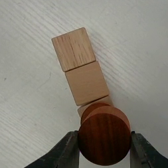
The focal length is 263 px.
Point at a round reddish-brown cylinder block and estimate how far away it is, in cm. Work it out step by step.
Pixel: (105, 131)
Opposite edges: (78, 133), (131, 133)
Size in the image = 131 - 78 = 53 px
Physical size ~ 2.8 cm
Depth = focal length * physical size / size in the image = 263 * 2.8 / 53 = 13.9 cm
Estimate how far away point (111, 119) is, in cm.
14.0
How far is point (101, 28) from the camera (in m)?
0.244
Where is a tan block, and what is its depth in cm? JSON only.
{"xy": [87, 84], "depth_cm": 21.7}
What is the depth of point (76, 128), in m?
0.248
